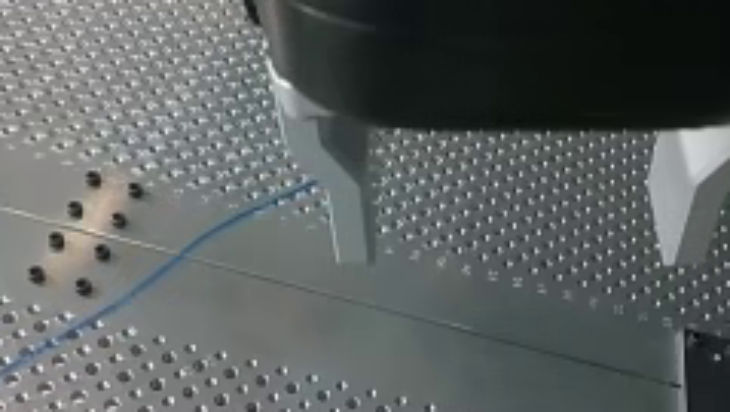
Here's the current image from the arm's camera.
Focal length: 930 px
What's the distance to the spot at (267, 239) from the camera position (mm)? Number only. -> 677
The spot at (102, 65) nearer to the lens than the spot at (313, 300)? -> No.
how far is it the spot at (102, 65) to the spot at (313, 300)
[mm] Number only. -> 275
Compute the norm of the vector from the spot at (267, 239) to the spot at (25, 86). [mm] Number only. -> 227
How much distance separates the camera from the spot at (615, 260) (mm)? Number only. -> 720
